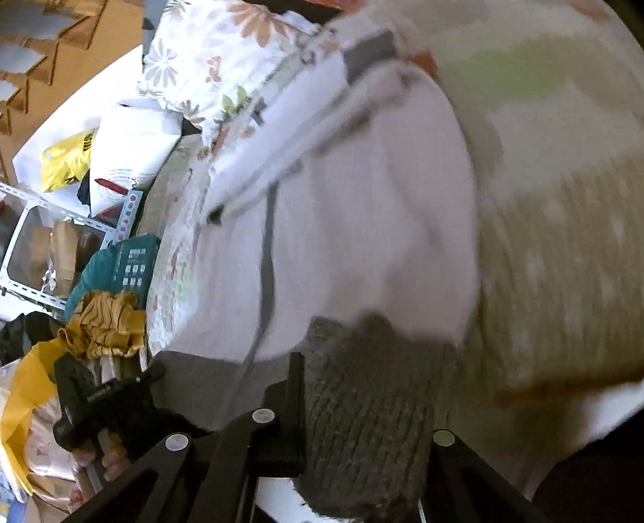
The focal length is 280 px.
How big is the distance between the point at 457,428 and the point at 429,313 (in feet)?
0.22

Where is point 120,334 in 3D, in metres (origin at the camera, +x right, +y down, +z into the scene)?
(-0.509, 0.176, 0.549)

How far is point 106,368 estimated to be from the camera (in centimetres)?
50.7

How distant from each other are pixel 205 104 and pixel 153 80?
22.0 centimetres

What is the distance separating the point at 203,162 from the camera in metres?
0.67

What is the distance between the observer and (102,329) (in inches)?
22.14

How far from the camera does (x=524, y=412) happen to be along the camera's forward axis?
0.309 ft

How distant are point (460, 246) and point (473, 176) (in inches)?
1.96

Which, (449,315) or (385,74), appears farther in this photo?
(385,74)

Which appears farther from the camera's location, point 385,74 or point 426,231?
point 385,74

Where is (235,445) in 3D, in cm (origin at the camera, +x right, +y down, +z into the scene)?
(-2.4, 5.2, 6.3)

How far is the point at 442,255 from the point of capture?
0.15 m

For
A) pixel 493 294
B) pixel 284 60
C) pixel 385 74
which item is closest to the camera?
pixel 493 294

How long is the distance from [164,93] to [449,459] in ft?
3.06

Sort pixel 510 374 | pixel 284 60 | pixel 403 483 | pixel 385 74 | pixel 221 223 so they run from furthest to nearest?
1. pixel 284 60
2. pixel 221 223
3. pixel 385 74
4. pixel 510 374
5. pixel 403 483

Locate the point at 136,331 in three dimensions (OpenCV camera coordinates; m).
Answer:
(-0.455, 0.165, 0.557)

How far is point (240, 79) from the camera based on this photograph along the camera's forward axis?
534 mm

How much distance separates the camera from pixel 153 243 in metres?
0.69

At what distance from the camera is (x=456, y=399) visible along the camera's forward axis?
4.85 inches

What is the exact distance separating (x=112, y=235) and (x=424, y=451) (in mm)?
1280

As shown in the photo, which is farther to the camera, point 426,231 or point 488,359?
point 426,231

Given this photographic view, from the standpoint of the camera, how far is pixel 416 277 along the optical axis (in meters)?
0.16

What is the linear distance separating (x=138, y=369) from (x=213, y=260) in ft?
1.48
